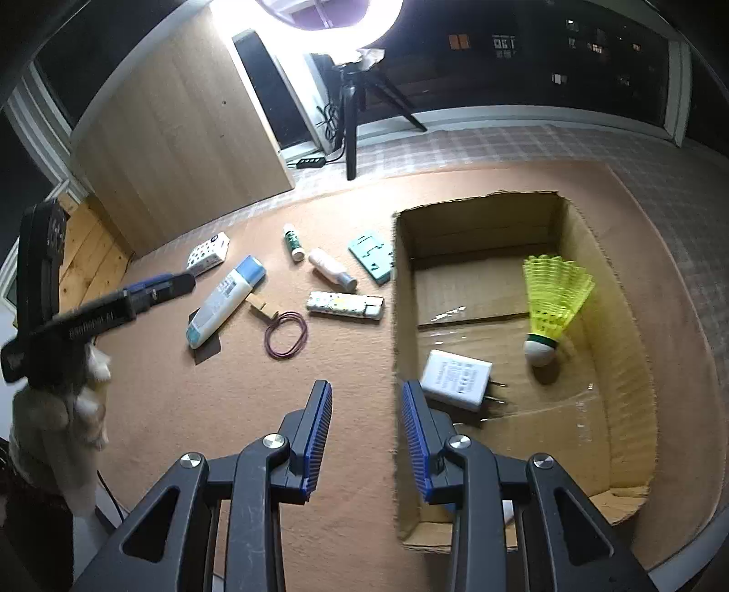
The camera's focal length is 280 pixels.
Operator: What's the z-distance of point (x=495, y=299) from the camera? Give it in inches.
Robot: 9.0 in.
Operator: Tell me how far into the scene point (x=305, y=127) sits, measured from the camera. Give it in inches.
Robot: Depth: 18.8 in.
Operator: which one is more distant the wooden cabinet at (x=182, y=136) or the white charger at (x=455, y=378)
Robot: The wooden cabinet sits farther back.
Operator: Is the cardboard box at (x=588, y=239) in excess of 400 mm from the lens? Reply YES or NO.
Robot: NO
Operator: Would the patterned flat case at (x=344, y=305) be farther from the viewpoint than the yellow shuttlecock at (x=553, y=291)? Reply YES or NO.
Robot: YES
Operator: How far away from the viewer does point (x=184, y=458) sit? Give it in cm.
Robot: 6.3 cm, roughly.
